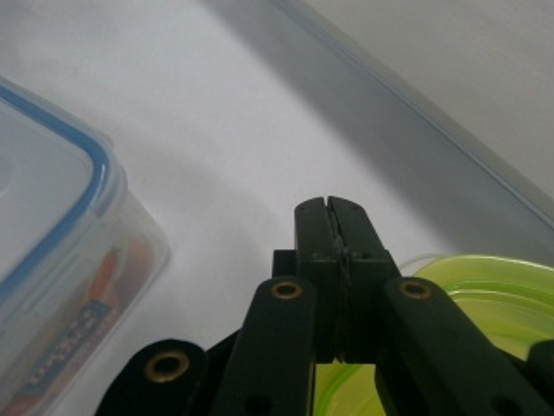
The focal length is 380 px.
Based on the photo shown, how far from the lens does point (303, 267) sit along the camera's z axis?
0.080m

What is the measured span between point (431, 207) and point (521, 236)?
40 millimetres

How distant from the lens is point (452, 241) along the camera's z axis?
0.162 m

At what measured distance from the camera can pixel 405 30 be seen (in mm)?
204

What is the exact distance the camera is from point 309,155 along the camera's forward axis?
191 millimetres

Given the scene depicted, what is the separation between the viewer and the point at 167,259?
173mm

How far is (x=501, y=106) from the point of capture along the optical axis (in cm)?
17.5

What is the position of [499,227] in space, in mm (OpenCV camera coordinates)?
(99, 9, 162)

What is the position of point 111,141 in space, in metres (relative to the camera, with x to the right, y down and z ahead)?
(-0.090, -0.036, 0.209)

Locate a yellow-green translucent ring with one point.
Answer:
(515, 304)

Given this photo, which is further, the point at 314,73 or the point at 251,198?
the point at 314,73

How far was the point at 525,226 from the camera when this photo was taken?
0.161 m

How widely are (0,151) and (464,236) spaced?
244 mm

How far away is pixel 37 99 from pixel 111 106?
49 millimetres

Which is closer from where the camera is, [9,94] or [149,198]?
[149,198]

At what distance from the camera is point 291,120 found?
202mm

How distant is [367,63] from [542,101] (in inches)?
3.46

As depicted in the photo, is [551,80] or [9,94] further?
[9,94]
